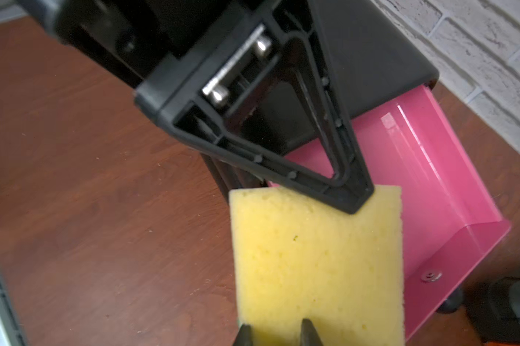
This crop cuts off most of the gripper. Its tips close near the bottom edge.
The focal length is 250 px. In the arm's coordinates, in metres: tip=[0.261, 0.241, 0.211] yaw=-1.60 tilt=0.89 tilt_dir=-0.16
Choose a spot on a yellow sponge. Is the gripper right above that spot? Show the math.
Yellow sponge: pixel (317, 258)
Going straight down, the gripper lands at: (280, 336)
Offset right in the image ≈ 0.011 m
Offset up in the image ≈ 0.025 m
Image right, in the arm's axes = (cos(yaw), sin(yaw)) = (cos(-1.60), sin(-1.60)) = (-0.029, -1.000)
Image up, in the arm's axes = (-sin(yaw), cos(yaw)) = (1.000, -0.029)
Move = offset right × image right + offset up × image up = 0.011 × (-0.029, -1.000) + 0.025 × (1.000, -0.029) = (0.025, -0.012) m
Target = tip + move = (0.261, 0.241) + (0.025, -0.012) = (0.286, 0.229) m
Distance to move = √(0.025² + (-0.012)²) = 0.028 m
Lined up (within 0.02 m)? 0.028 ≥ 0.02, so no
